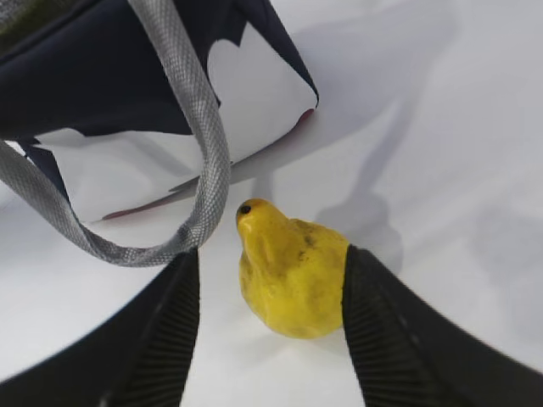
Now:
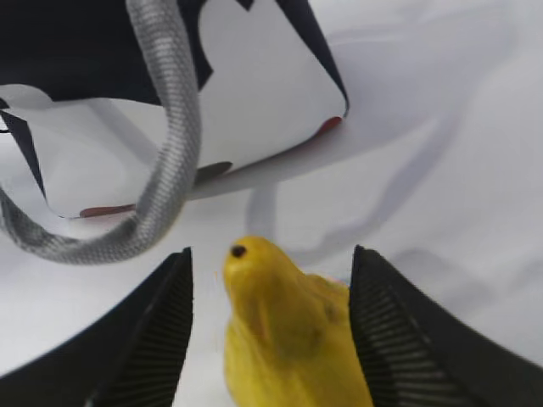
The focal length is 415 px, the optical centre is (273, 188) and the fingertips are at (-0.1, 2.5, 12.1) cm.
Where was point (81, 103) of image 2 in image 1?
[118, 138]
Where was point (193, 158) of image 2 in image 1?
[226, 180]
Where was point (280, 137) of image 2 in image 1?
[267, 134]
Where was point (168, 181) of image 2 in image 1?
[211, 198]
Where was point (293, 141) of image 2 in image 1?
[278, 135]
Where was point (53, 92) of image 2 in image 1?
[85, 130]
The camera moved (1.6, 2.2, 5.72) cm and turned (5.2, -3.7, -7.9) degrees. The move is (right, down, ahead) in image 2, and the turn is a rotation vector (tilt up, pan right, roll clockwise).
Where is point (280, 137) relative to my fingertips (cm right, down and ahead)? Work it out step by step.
Same point in image 1: (267, 134)
Lens distortion: small
Without the rotation = (267, 134) rotated by (-5.2, 3.7, 7.9) degrees = (299, 173)
Shift in y = 173 − 137 = 36 px
Pixels from centre = 173 − 188 = -15 px
Depth = (focal length × move down − pixels from centre × move ahead) ÷ shift = (415 × 2.2 − (-15) × 5.72) ÷ 36 = (913 − (-85.8)) ÷ 36 = 998.8 ÷ 36 = 27.7 cm
Right of the camera = (x − centre x) × depth ÷ focal length = (280 − 273) × 27.7 ÷ 415 = 0.5 cm
Down from the camera = (y − centre y) × depth ÷ focal length = (137 − 188) × 27.7 ÷ 415 = -3.4 cm
From the fingertips = (right, down, depth) − fingertips = (0.5, -3.4, 27.7) − (-0.1, 2.5, 12.1) = (0.6, -5.9, 15.6) cm
Would closing now pinch that exact spot? no
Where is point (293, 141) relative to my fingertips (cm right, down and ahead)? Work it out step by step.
Same point in image 1: (278, 135)
Lens distortion: small
Without the rotation = (278, 135) rotated by (-5.2, 3.7, 7.9) degrees = (309, 176)
Shift in y = 176 − 141 = 35 px
Pixels from centre = 176 − 188 = -12 px
Depth = (focal length × move down − pixels from centre × move ahead) ÷ shift = (415 × 2.2 − (-12) × 5.72) ÷ 35 = (913 − (-68.64)) ÷ 35 = 981.64 ÷ 35 = 28.0 cm
Right of the camera = (x − centre x) × depth ÷ focal length = (293 − 273) × 28.0 ÷ 415 = 1.3 cm
Down from the camera = (y − centre y) × depth ÷ focal length = (141 − 188) × 28.0 ÷ 415 = -3.2 cm
From the fingertips = (right, down, depth) − fingertips = (1.3, -3.2, 28.0) − (-0.1, 2.5, 12.1) = (1.4, -5.7, 15.9) cm
Would closing now pinch that exact spot? no
